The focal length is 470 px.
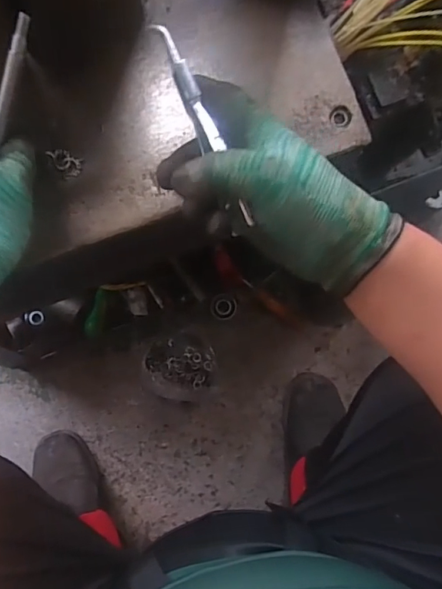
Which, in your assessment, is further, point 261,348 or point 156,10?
point 261,348

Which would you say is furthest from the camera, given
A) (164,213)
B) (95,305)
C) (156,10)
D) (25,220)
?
(95,305)

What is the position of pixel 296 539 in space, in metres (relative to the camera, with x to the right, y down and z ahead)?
(0.066, 0.216, 0.385)

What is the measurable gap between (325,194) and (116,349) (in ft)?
1.960

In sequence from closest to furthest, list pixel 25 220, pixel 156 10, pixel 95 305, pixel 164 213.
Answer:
pixel 25 220
pixel 164 213
pixel 156 10
pixel 95 305

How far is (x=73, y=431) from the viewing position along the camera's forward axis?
2.498 ft

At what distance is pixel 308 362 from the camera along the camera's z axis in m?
0.858

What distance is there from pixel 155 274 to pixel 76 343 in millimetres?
185

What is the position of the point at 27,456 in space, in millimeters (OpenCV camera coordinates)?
(-333, 281, 738)

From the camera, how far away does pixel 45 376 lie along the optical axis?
77.0 centimetres

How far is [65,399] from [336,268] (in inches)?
24.22

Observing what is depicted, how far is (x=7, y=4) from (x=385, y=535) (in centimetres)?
51.1

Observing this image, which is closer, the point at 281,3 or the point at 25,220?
the point at 25,220

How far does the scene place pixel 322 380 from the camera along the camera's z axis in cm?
81.0

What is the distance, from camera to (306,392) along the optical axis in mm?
805

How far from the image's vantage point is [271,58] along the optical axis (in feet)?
1.504

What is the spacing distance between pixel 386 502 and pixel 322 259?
243 mm

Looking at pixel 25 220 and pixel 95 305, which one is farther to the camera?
pixel 95 305

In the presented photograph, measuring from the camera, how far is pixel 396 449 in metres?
0.404

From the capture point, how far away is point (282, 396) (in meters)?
0.834

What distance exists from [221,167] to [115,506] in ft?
2.157

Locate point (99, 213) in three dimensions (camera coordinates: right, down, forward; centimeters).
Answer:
(-10.4, -6.4, 40.1)

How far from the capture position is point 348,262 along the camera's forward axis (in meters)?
0.298
